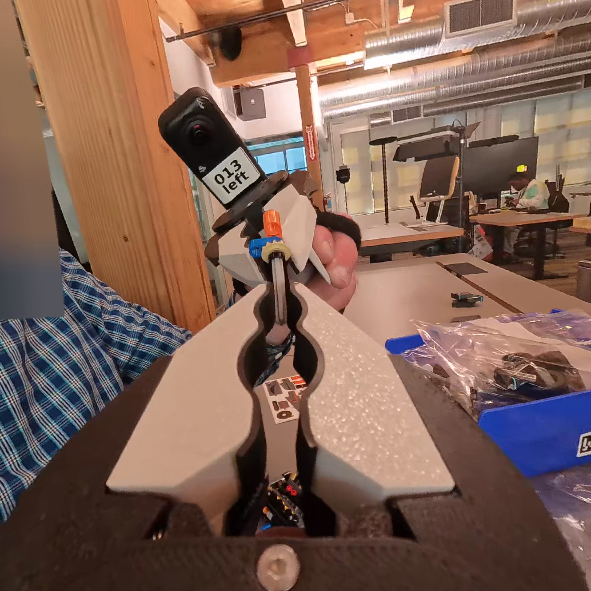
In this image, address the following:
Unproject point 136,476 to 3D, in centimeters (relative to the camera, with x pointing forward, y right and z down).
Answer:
(6.2, -2.9, 3.3)

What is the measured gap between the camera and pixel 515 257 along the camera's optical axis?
5049 mm

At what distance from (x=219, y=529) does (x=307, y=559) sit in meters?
0.05

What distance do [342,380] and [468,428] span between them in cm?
2.8

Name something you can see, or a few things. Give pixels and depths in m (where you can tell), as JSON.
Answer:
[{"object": "blue bin", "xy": [585, 425], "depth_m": 0.364}, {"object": "sticker sheet", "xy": [283, 395], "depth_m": 0.613}, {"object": "grey axle", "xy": [280, 291]}, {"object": "tan bush", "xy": [275, 250], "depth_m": 0.154}]

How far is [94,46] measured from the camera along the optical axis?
603mm

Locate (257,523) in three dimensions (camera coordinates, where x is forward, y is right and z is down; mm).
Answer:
(339, -39, 229)

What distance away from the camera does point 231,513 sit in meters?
0.32

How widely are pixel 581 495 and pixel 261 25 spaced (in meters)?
5.80

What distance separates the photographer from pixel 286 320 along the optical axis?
0.444 ft

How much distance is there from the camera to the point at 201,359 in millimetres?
90

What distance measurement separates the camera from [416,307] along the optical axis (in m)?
1.03

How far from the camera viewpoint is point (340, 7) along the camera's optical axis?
4.70 m

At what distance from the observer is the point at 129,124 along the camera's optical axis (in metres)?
0.62

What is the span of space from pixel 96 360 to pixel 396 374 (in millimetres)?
387
